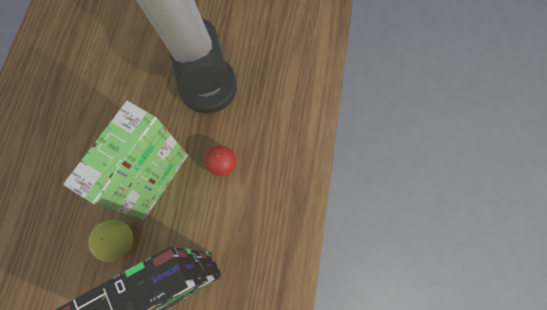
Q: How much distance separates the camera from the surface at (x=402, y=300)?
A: Looks like 1566 mm.
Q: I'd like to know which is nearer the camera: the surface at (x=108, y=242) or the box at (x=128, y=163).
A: the box at (x=128, y=163)
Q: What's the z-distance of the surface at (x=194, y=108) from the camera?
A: 805 mm, roughly.
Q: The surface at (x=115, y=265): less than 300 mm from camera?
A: no
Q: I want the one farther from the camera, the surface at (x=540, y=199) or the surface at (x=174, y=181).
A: The farther one is the surface at (x=540, y=199).
